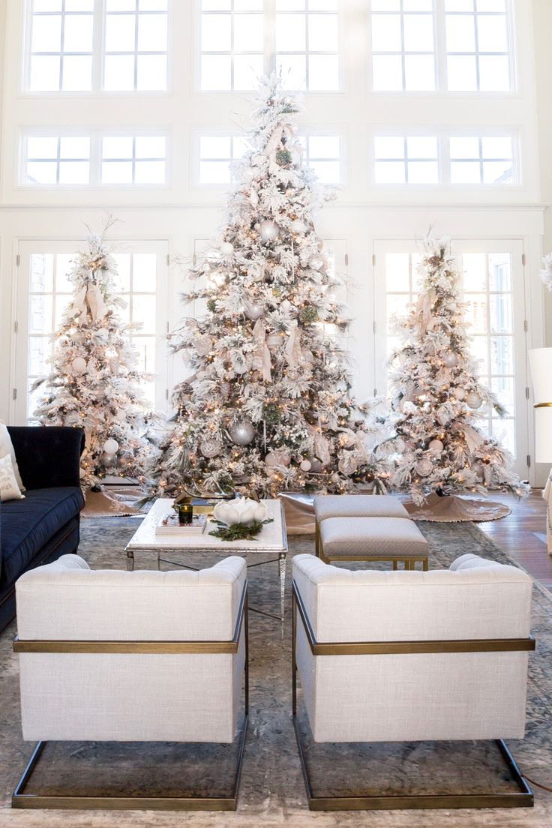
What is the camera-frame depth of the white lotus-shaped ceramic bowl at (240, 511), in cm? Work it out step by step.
Opposite edges: (213, 513), (266, 509)
True size across the line of sight: about 26.9 cm
Size in the image = sqrt((266 - 213)^2 + (513 - 509)^2) = 53 px
Focal length: about 640 px
Depth = focal length * true size / size in the image = 640 * 26.9 / 53 = 324.8 cm
